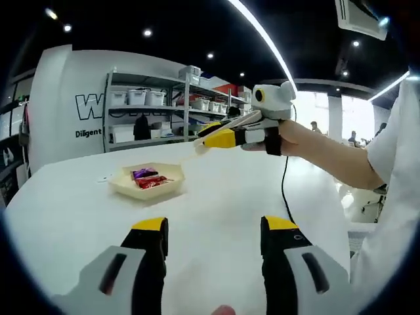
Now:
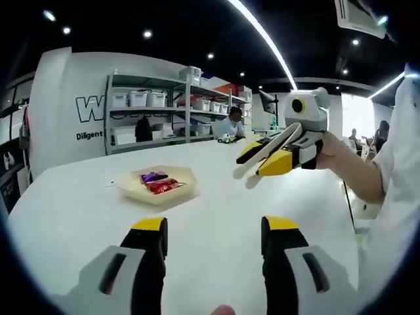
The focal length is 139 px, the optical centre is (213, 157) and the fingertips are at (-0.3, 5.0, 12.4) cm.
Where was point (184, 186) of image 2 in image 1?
[172, 182]
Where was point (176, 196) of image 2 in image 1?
[163, 192]
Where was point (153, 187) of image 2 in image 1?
[142, 183]
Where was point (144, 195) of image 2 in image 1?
[133, 191]
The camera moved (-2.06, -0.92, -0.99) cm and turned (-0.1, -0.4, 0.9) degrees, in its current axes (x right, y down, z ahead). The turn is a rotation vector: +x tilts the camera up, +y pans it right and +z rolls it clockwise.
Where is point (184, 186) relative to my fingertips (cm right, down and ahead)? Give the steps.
In image 1: (172, 182)
Lens distortion: too large to triangulate
Depth ≈ 29.4 cm
Right of the camera = (x - centre x) * depth / focal length = (184 - 213) * 29.4 / 139 = -6.1 cm
Down from the camera = (y - centre y) * depth / focal length = (186 - 157) * 29.4 / 139 = 6.1 cm
From the fingertips = (right, down, depth) - fingertips = (-6.1, 6.1, 29.4) - (-0.3, 5.0, 12.4) = (-5.8, 1.1, 17.0) cm
If I closed now, would that point be between the fingertips? no
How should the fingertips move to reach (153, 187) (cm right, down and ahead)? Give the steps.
In image 1: (142, 183)
Lens distortion: too large to triangulate
Depth ≈ 31.5 cm
Right of the camera ≈ -14.8 cm
Down from the camera ≈ 7.3 cm
From the fingertips = (right, down, depth) - fingertips = (-14.8, 7.3, 31.5) - (-0.3, 5.0, 12.4) = (-14.5, 2.3, 19.1) cm
If I closed now, would that point be between the fingertips? no
